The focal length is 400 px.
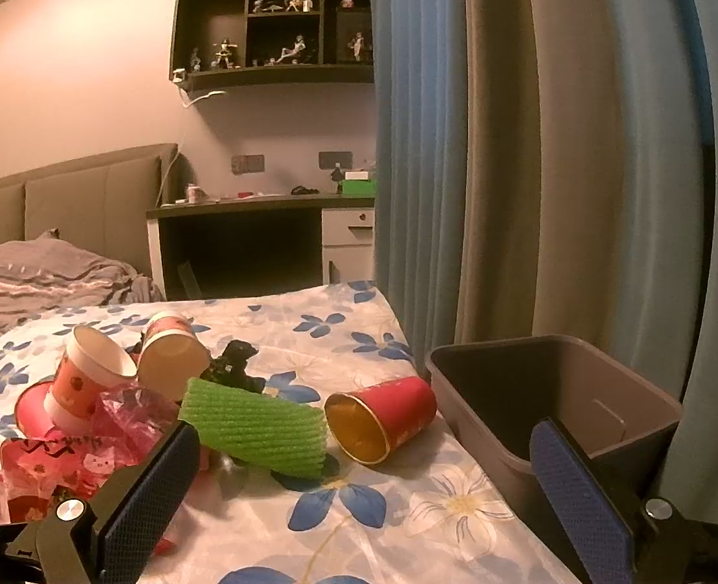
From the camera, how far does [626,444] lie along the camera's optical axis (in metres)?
0.27

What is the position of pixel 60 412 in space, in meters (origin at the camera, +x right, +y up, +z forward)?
(-0.260, -0.100, 0.268)

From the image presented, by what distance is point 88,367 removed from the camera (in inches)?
10.69

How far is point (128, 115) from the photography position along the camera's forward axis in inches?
71.30

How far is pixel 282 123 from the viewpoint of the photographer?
199.1 centimetres

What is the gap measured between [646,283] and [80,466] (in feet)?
1.86

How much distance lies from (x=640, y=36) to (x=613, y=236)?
26.2cm

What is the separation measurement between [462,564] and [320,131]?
210.9 cm

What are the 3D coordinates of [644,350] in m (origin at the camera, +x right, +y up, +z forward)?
(0.329, -0.063, 0.377)

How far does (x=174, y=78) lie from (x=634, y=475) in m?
2.05

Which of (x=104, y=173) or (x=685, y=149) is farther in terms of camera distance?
(x=104, y=173)

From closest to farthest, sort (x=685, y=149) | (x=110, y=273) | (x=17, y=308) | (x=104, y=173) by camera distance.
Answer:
(x=685, y=149), (x=17, y=308), (x=110, y=273), (x=104, y=173)

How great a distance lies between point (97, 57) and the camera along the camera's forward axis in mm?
1669

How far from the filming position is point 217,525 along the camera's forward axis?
25.1cm

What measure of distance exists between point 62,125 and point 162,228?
3.834ft

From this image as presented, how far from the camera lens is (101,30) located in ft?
5.33

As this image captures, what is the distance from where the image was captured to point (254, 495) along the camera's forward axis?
287mm

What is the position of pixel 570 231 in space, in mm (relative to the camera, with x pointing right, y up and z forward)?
(278, 83, 477)

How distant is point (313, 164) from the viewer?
207.6 cm

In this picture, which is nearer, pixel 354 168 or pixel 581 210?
pixel 581 210

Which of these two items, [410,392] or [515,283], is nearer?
[410,392]

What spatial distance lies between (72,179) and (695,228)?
2.36 m

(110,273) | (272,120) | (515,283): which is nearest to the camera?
(515,283)
